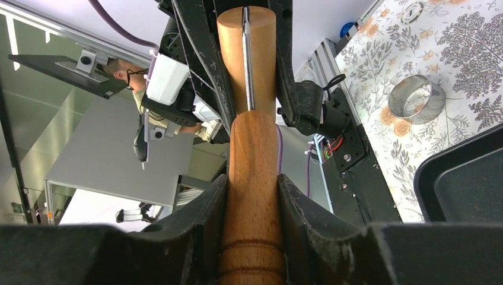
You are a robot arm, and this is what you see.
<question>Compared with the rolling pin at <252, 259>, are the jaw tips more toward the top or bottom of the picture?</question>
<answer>top</answer>
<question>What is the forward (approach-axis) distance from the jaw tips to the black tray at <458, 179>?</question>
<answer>approximately 9 centimeters</answer>
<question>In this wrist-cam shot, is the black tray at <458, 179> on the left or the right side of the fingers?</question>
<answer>right</answer>
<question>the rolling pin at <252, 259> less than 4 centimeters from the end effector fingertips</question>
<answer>nope</answer>
